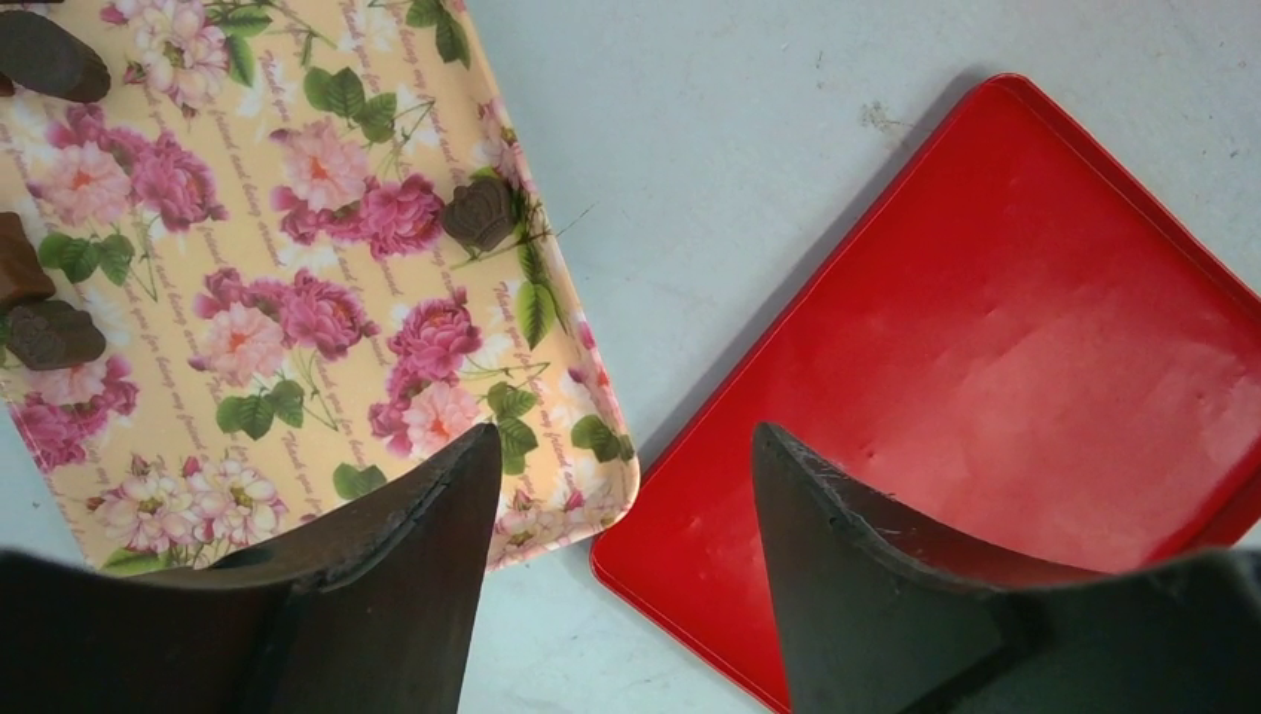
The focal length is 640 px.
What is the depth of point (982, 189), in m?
0.244
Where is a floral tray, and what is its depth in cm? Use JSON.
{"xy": [229, 197], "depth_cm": 24.0}
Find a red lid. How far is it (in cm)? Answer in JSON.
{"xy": [1008, 356], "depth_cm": 25.3}
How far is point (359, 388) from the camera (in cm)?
25.1
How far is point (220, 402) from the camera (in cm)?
25.1
